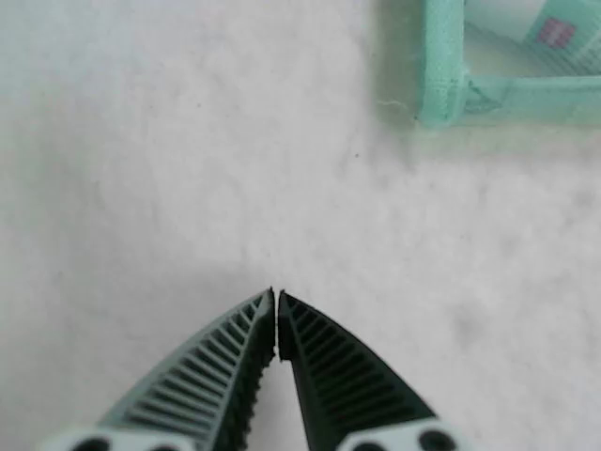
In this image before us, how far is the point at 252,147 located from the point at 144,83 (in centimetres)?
5.1

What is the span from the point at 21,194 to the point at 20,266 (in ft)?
0.090

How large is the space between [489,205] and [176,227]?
0.108m

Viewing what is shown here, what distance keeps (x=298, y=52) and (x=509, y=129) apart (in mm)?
80

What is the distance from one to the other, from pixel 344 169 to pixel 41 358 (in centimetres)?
12.6

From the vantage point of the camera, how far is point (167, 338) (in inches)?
5.72

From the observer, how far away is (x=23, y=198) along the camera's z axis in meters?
0.161

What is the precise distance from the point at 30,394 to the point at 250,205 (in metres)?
0.101

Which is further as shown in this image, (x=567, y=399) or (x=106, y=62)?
(x=106, y=62)

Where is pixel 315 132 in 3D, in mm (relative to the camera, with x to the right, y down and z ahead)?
(5, -34, 152)

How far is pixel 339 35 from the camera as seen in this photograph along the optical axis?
15.8 centimetres

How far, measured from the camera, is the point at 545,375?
13.1 centimetres

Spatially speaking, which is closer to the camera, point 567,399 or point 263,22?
point 567,399

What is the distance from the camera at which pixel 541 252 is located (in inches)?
5.36

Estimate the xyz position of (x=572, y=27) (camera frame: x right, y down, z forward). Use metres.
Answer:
(0.094, -0.069, 0.147)

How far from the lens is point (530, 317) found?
0.133 m

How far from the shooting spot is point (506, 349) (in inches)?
5.24

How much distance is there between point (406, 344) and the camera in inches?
5.32

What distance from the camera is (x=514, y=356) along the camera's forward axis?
13.3cm

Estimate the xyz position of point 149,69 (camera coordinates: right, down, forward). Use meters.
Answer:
(-0.059, -0.061, 0.165)
